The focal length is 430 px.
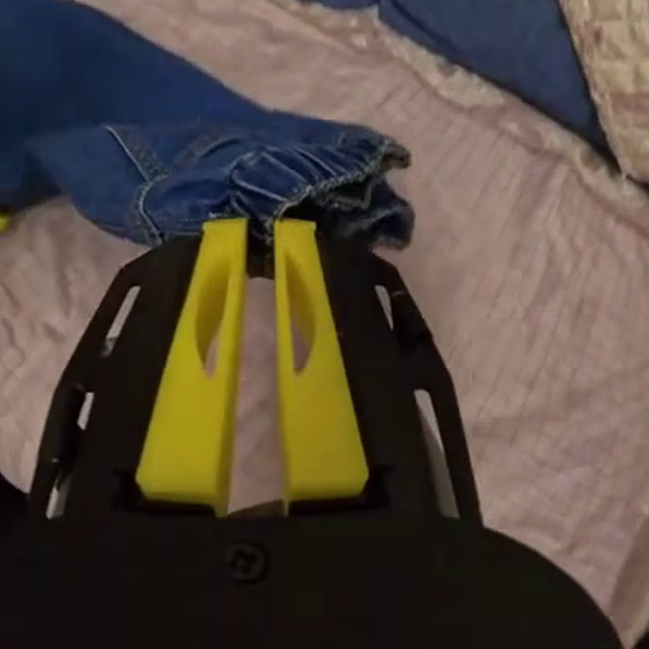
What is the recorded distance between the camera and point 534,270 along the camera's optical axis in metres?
0.422

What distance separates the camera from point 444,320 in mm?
392

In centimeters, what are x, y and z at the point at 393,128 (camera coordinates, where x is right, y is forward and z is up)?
(8.4, 46.0, 22.1)

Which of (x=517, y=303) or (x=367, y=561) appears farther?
(x=517, y=303)

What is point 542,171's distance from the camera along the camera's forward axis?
18.12 inches

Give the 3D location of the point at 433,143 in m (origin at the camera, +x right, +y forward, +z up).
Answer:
(0.130, 0.459, 0.201)

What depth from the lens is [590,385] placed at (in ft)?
1.311

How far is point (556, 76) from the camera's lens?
1.421 feet

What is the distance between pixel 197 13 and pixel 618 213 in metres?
0.626

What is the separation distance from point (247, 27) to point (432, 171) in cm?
31.9

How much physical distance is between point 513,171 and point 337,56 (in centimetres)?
26.2

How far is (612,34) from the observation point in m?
0.354

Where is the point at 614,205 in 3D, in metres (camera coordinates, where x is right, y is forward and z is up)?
(0.377, 0.480, 0.132)

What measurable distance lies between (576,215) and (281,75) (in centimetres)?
38.9

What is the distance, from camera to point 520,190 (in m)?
0.454

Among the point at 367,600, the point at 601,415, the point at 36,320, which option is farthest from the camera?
the point at 601,415

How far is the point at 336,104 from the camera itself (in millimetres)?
450

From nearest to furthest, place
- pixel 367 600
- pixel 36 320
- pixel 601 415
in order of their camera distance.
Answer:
1. pixel 367 600
2. pixel 36 320
3. pixel 601 415

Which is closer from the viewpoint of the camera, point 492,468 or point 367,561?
point 367,561

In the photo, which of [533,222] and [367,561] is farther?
[533,222]

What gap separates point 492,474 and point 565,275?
22.2 centimetres

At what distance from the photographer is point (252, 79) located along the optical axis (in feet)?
1.480

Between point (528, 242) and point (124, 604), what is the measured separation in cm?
46.8
